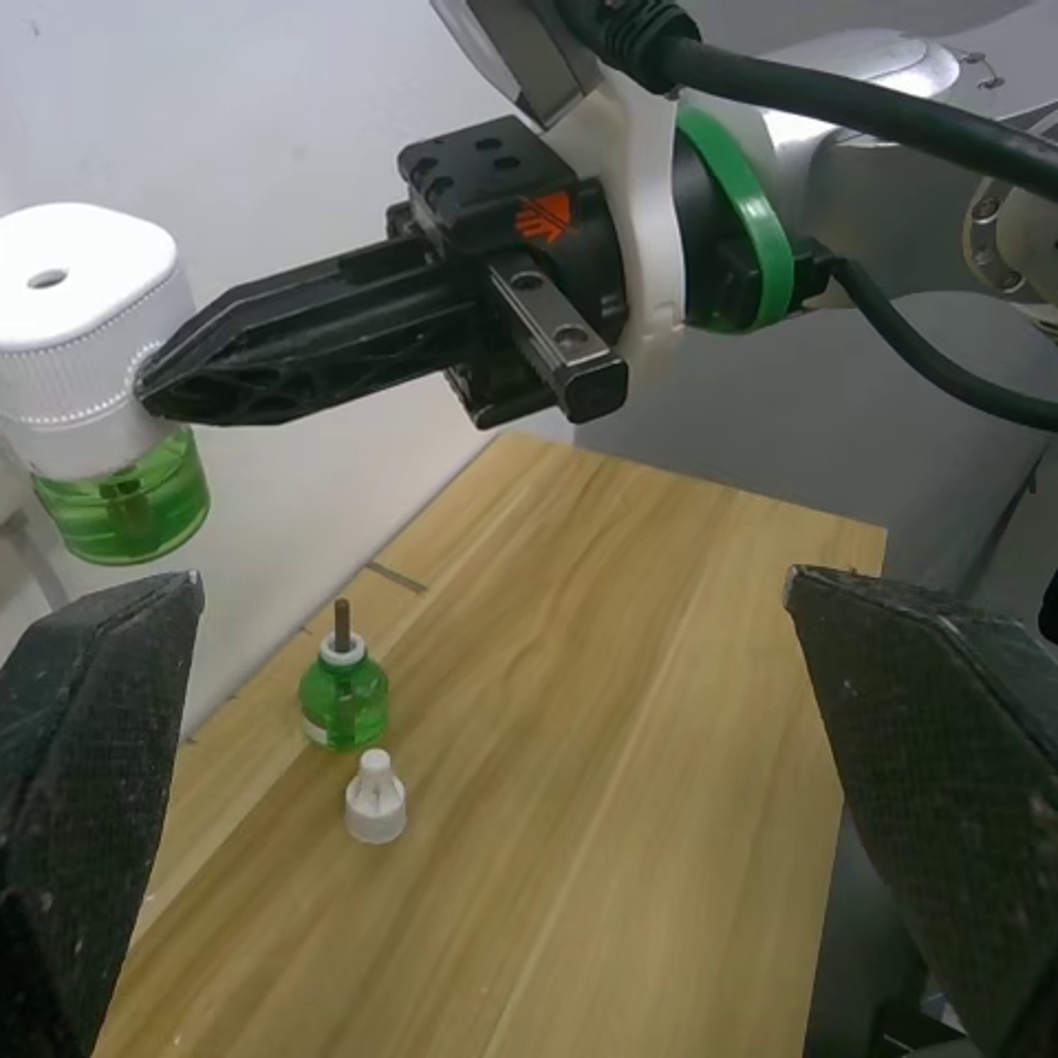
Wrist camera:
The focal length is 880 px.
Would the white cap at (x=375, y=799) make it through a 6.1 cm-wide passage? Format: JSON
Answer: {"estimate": true}
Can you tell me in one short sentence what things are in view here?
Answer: A robot arm with a black gripper, a white device with green liquid, a small green bottle, a white cap and a wooden board are in view, with dark gripper fingers at the edges.
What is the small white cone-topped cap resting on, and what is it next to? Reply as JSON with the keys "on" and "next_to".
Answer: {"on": "wooden board", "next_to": "small green bottle with a dark stick poking out of its top"}
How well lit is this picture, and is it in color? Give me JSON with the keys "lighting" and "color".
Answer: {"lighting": "well lit enough to see the objects clearly", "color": true}
